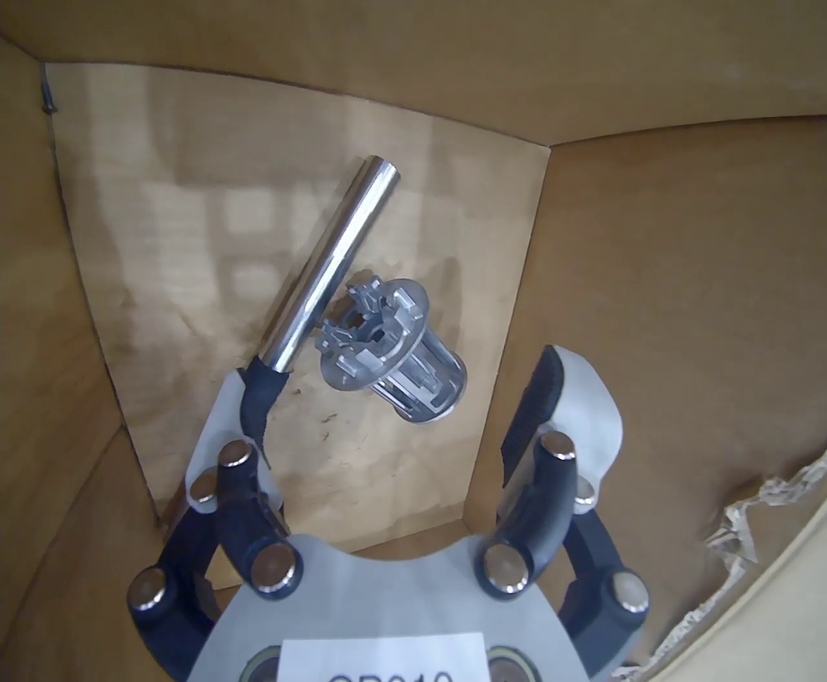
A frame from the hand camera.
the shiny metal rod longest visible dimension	10.6 centimeters
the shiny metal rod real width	1.8 centimeters
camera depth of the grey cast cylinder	13.1 centimeters
